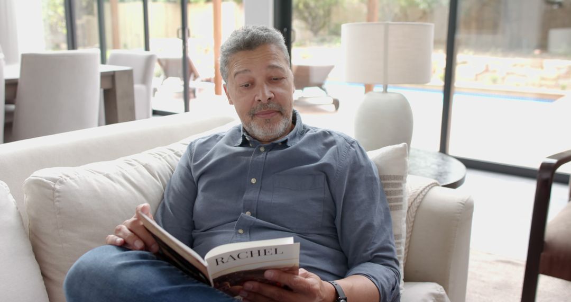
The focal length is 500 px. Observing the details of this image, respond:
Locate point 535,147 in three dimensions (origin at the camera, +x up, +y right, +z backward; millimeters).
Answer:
(24, 1752, -3492)

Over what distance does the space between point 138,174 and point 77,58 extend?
1.78m

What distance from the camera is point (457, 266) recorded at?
1382mm

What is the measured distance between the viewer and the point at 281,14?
4.48 meters

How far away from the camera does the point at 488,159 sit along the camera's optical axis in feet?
12.2

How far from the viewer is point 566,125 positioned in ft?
10.8

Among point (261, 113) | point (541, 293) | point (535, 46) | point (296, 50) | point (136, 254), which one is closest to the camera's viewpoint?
point (136, 254)

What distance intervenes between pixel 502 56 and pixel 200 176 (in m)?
2.78

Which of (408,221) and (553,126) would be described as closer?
(408,221)

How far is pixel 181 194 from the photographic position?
1.39 m

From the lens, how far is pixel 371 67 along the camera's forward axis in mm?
2156

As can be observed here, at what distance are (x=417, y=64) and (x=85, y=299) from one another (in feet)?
5.34

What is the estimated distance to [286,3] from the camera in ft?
14.6

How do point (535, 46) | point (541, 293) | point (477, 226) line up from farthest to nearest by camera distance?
point (535, 46) → point (477, 226) → point (541, 293)

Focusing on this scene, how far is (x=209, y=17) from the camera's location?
527 cm

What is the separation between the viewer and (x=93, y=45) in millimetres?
6184

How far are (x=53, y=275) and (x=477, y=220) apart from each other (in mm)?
2291

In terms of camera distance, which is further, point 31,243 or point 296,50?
point 296,50

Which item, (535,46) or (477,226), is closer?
(477,226)

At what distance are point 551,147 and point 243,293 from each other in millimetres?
3042

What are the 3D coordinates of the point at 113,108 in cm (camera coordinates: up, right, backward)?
(28, -115, -332)

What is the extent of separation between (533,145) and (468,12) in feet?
3.41

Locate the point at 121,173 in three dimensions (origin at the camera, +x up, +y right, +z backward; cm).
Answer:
(-6, -45, -136)
